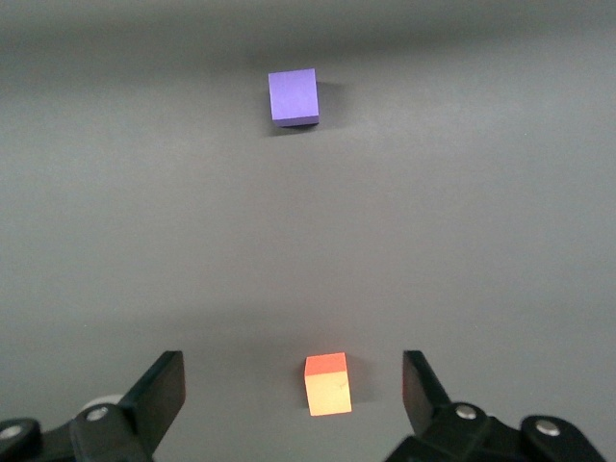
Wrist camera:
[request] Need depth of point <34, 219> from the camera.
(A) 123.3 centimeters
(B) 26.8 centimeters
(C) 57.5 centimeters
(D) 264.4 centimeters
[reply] (C)
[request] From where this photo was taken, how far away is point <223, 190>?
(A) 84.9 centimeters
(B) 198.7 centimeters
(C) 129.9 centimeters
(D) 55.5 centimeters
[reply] (D)
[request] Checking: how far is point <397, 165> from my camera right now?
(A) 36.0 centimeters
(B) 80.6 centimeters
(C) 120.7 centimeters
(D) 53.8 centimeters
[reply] (D)
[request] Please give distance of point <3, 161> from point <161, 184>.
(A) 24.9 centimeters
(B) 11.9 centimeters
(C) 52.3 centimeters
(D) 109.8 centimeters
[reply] (A)
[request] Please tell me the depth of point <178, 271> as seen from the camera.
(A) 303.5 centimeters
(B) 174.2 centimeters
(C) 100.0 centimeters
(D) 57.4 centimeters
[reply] (D)
